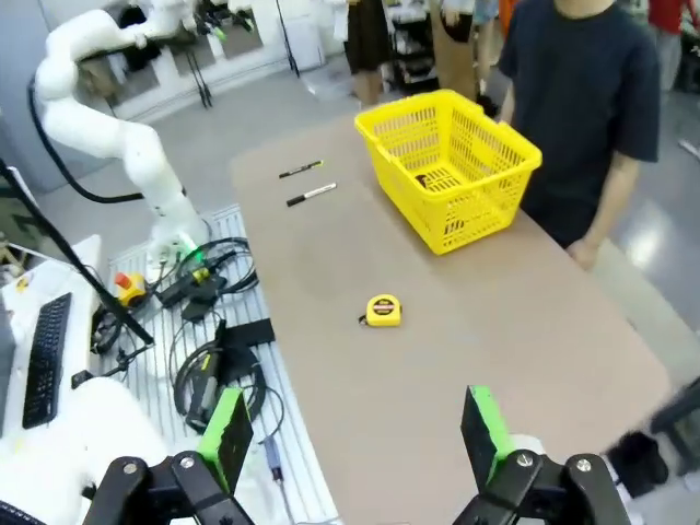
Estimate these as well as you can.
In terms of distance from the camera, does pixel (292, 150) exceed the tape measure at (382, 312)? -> yep
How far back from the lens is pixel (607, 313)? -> roughly 63.0 cm
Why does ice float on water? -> Ice floats because water expands as it freezes, making ice less dense than liquid water.
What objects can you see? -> There is a yellow basket, a tape measure, two pens, a white robot arm, black cables, a keyboard and a red and yellow button box.
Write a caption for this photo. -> A robot gripper reaches over a table in a busy lab while people stand nearby.
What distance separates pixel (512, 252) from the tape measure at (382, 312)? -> roughly 30.1 cm
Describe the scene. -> A brown table holds a yellow plastic basket, a yellow tape measure and two pens, with a black and green gripper in the foreground. A white robot arm stands to the left beside coiled cables and a black keyboard. A person in a dark T-shirt stands by the table, and more people are in the background.
